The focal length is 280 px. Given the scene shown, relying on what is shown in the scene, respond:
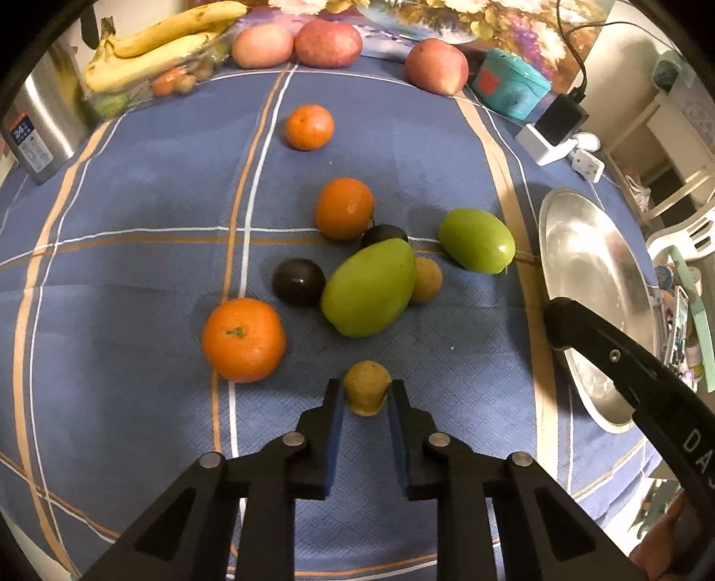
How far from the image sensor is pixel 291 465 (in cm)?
6.9

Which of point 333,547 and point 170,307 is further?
point 170,307

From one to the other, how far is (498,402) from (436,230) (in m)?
0.121

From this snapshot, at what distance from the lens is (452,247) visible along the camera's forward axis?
0.517 feet

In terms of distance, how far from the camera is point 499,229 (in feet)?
0.481

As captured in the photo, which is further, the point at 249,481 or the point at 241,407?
the point at 241,407

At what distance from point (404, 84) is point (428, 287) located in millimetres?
264

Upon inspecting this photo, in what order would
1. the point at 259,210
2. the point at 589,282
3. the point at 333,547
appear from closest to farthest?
1. the point at 333,547
2. the point at 259,210
3. the point at 589,282

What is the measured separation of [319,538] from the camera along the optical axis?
0.362 feet

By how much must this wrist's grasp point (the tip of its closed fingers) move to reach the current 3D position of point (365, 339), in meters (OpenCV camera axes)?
(0.002, -0.021, 0.017)

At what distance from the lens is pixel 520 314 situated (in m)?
0.173

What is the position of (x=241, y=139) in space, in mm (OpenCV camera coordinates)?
(-95, -138, 169)

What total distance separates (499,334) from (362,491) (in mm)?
128

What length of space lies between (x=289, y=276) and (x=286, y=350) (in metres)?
0.038

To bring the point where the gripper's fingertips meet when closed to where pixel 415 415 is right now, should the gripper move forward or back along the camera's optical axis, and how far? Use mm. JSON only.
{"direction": "back", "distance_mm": 37}

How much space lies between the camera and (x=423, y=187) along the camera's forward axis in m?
0.183

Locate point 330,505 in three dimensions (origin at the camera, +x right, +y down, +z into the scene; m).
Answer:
(-0.016, 0.101, 0.119)

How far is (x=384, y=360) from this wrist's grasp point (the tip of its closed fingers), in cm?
2.2

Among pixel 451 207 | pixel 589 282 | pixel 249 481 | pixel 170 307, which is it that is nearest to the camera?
pixel 249 481

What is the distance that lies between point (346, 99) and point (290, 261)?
191 mm

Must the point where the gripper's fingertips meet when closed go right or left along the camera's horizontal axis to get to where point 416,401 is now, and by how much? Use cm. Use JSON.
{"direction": "right", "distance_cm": 3.1}

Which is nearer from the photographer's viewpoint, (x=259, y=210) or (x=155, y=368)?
(x=155, y=368)

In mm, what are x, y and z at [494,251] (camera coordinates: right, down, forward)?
(79, -37, 146)

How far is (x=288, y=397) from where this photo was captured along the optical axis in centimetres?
13.2

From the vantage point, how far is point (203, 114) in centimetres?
17.1

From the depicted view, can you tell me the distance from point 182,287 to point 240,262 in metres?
0.039

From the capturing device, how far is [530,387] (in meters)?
0.160
